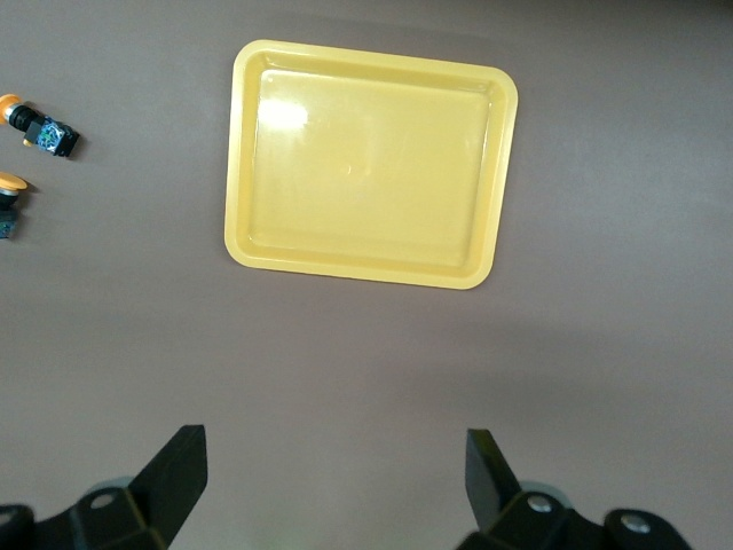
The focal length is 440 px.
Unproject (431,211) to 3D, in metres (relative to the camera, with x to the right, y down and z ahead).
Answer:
(0.079, -0.084, 0.568)

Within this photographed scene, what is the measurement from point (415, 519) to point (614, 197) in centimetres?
52.5

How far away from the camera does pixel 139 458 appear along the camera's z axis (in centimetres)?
62.2

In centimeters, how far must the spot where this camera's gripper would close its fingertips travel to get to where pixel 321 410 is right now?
46.8

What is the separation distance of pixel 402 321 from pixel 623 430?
1.164 feet

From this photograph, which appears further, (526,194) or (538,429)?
(538,429)

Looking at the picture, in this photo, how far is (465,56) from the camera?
1.755ft

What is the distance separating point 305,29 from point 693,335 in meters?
0.646

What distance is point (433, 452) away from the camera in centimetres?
62.4

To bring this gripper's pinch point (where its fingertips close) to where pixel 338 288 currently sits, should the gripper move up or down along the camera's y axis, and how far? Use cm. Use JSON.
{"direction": "up", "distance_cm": 4.5}

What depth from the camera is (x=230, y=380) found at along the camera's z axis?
603 millimetres

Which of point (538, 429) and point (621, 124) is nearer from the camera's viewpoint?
point (621, 124)

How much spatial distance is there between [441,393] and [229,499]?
34.1 cm

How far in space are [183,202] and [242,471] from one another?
381mm

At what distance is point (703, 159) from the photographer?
55.9 centimetres

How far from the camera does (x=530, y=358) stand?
0.602m

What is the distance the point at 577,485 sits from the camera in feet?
2.087

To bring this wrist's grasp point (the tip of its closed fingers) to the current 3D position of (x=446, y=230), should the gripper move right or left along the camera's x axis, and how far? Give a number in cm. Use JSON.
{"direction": "right", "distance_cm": 11.0}

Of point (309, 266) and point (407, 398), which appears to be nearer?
point (309, 266)

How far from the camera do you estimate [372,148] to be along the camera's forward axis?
21.75 inches

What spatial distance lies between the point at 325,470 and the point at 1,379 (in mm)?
461

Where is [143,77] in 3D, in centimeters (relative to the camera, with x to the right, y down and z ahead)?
(-27.5, -24.3, 53.6)

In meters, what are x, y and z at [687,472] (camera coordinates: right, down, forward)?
(0.461, 0.283, 0.635)

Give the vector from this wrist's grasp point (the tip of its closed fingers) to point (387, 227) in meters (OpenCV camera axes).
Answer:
(0.034, -0.123, 0.407)

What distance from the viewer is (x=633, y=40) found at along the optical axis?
533mm
